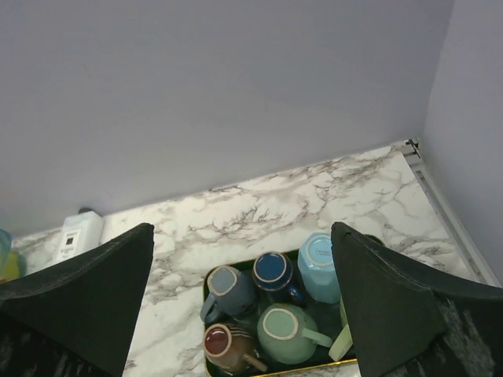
Which way do we move the tray at (325, 314) to line it up with the gripper, right or left in the photo?
Answer:
Left.
How should the gripper move laterally to back off from the dark mug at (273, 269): to the right or to the left?
Answer:
Left.
If the camera-carrying gripper advances 20 cm, do the fingertips stop short of the point even with the tray at (325, 314)? True or false?
Answer:
False.
